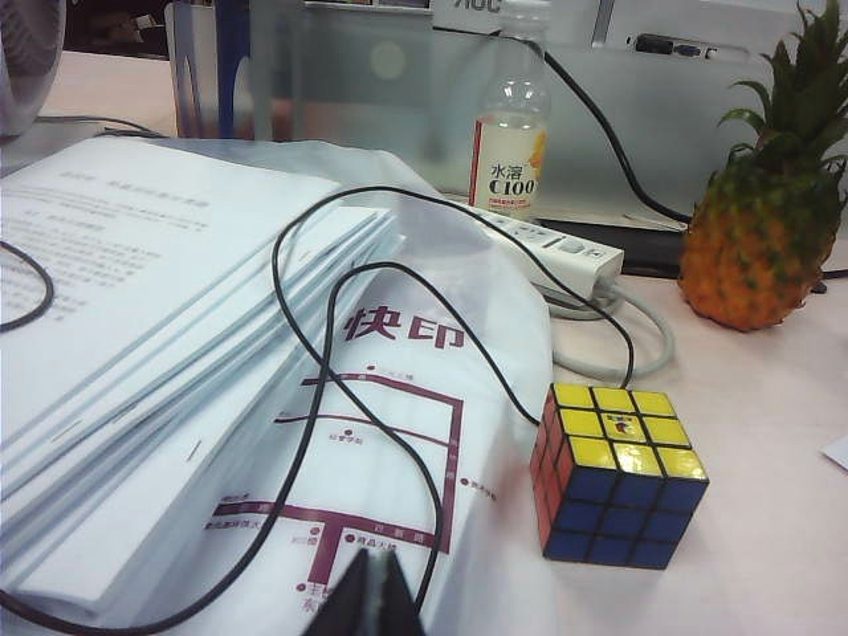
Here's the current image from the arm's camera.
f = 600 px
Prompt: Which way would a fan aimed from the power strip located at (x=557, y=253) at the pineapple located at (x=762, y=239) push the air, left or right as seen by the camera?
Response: right

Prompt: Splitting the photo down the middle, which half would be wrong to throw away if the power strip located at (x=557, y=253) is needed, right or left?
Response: right

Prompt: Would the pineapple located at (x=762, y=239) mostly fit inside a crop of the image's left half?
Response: no

